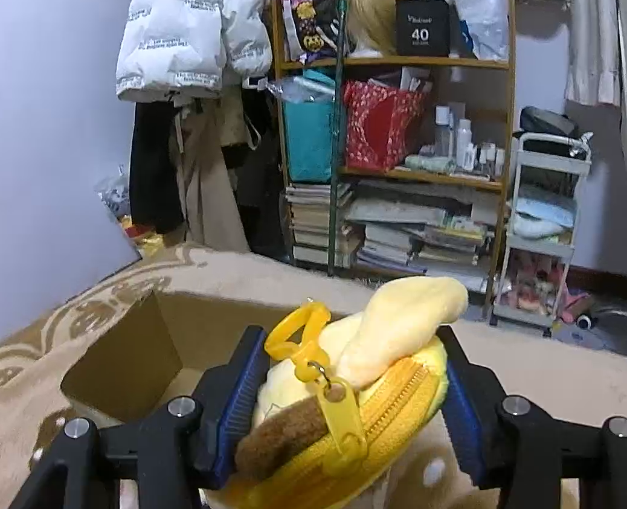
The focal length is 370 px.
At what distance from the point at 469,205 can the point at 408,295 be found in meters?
1.02

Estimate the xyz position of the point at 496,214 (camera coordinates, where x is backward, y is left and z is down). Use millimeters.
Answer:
(-963, -515, -111)

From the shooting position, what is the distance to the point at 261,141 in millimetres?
1242

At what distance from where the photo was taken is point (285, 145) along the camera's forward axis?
3.553 ft

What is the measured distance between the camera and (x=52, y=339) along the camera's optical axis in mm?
455

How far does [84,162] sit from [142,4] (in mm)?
595

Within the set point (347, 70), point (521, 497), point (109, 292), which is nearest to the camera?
point (521, 497)

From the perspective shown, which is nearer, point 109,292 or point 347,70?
point 109,292

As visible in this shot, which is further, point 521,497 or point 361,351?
point 361,351

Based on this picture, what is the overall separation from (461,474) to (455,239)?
0.84m

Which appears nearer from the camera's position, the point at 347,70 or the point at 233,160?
the point at 347,70

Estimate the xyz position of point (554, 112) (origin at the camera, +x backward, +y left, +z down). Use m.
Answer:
(-0.904, -0.727, -0.434)

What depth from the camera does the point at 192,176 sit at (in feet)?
3.83

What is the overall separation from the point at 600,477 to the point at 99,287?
69.6cm

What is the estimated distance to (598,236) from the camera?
3.207 ft

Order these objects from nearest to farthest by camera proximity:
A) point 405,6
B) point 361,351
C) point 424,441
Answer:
point 361,351 → point 424,441 → point 405,6

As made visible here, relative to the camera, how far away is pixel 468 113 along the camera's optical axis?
997mm

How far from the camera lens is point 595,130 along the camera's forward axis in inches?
33.37

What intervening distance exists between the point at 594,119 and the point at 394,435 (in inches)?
47.45

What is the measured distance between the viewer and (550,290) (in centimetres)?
96.1

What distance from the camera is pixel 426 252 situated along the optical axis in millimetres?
1093

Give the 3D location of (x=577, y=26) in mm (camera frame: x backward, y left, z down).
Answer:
(-668, -691, -608)

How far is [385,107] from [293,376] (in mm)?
952
